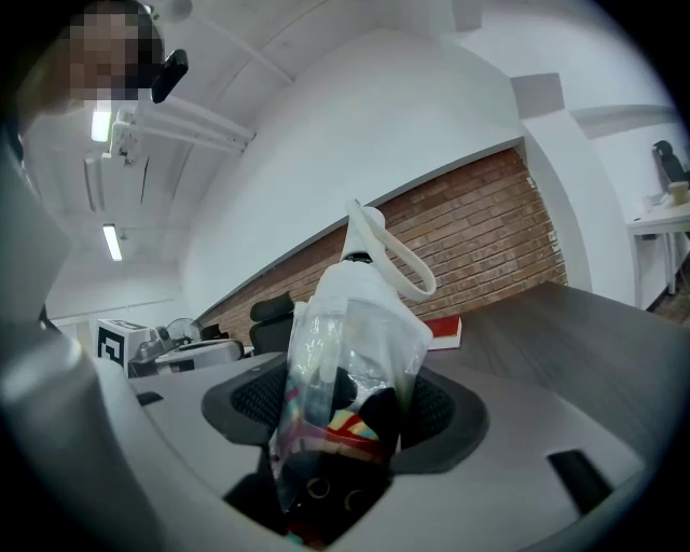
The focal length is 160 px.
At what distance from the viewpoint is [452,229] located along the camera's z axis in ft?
2.452

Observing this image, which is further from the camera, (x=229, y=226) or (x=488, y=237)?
(x=229, y=226)

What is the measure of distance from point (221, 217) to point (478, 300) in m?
2.481

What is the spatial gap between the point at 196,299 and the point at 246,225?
234.6 centimetres

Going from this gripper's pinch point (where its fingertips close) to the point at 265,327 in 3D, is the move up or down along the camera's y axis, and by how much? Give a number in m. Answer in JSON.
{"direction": "down", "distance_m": 0.338}

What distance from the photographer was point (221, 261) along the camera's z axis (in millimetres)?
1683

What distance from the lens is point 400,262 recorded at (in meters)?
0.894

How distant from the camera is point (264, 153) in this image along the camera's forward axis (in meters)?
1.178

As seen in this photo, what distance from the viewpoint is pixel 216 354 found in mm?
145

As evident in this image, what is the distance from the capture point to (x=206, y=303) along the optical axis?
2138 millimetres

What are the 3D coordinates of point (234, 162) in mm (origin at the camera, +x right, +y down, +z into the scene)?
(-1261, -1281, 1439)

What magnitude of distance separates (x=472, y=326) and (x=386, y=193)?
71.3 cm

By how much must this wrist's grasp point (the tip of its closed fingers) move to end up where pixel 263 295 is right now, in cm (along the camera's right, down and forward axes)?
(-80.8, 17.2, 142.8)

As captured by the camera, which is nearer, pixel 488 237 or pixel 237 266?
pixel 488 237

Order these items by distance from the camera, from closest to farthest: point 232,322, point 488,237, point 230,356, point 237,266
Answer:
point 230,356 → point 488,237 → point 237,266 → point 232,322

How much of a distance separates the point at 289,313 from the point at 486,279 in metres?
1.210

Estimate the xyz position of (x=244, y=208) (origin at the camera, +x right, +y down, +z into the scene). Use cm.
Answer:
(-96.2, -62.6, 135.8)

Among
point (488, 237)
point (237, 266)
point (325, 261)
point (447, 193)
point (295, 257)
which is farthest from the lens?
point (237, 266)

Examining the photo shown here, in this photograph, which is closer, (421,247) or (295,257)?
(421,247)

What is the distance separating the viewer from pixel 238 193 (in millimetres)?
1394

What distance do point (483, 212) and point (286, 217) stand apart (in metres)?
1.226

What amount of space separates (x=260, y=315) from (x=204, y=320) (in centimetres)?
305.7

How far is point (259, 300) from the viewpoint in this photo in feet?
5.191

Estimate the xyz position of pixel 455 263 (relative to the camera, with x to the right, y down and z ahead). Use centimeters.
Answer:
(58.2, -5.3, 75.5)

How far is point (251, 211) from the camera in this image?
51.17 inches

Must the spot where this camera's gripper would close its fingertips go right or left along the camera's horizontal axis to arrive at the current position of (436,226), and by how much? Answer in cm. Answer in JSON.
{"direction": "right", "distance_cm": 49.9}

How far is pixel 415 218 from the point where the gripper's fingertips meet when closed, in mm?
906
